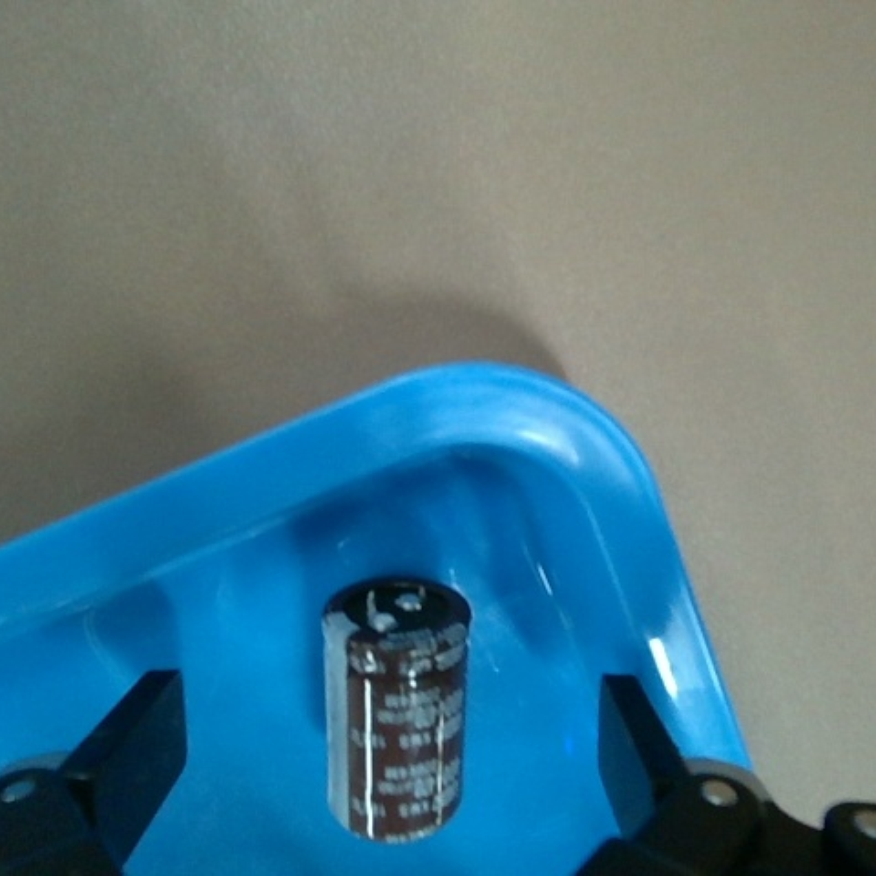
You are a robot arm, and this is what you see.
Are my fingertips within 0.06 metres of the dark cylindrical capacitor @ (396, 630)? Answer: yes
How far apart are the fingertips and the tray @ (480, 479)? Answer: 0.059 metres
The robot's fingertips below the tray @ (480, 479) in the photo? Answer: yes
